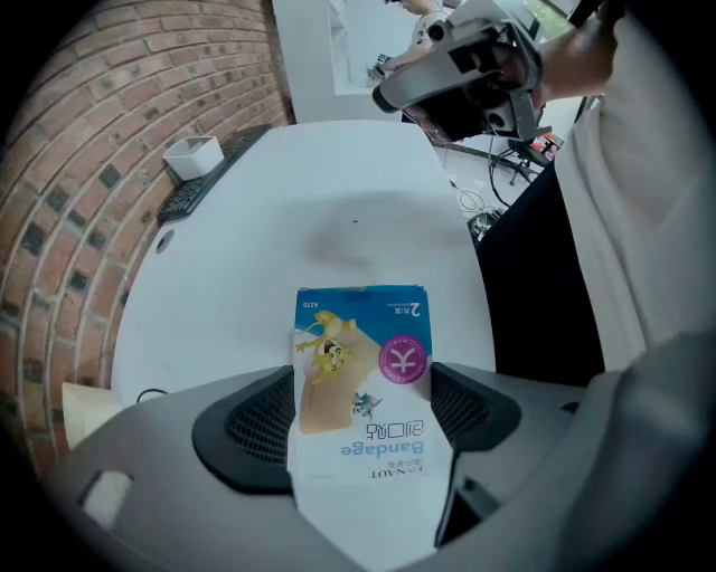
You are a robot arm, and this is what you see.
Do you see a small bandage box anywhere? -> yes
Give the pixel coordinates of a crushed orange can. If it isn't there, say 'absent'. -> absent
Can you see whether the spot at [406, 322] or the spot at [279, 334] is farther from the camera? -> the spot at [279, 334]
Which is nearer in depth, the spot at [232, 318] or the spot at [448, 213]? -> the spot at [232, 318]
